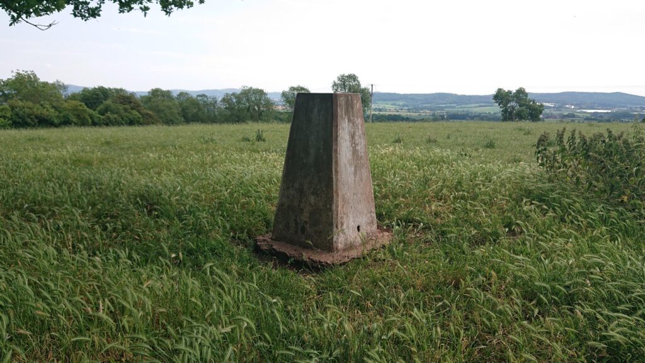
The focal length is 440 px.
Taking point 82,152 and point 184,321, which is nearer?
point 184,321

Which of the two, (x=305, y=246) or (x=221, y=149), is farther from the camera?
(x=221, y=149)

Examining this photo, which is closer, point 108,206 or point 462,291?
point 462,291

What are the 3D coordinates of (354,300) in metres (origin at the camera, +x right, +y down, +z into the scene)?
(0.28, 1.04, 3.87)

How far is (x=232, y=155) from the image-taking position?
1038 cm

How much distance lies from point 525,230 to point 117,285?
4190 millimetres

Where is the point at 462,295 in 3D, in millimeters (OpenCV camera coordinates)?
(1200, 984, 3789)

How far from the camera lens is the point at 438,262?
14.3 feet

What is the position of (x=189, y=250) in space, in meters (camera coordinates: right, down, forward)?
(-1.47, 0.77, 4.90)

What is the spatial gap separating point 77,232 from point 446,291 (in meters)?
4.16

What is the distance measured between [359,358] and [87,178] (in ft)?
19.8

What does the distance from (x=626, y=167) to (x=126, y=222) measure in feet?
21.0

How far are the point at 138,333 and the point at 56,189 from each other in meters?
4.45

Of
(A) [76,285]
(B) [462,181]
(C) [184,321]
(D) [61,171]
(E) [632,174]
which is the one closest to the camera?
(C) [184,321]

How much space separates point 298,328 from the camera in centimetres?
331

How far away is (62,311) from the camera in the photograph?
3.21m

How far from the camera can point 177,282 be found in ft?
12.8

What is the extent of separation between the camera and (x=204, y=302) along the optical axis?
3.50 m

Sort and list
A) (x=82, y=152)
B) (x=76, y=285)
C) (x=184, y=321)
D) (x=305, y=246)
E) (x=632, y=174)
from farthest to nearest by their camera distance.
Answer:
(x=82, y=152) → (x=632, y=174) → (x=305, y=246) → (x=76, y=285) → (x=184, y=321)

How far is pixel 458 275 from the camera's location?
4.07 metres

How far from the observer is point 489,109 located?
57969 millimetres

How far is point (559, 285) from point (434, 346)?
1.46 meters

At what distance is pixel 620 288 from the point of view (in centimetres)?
373
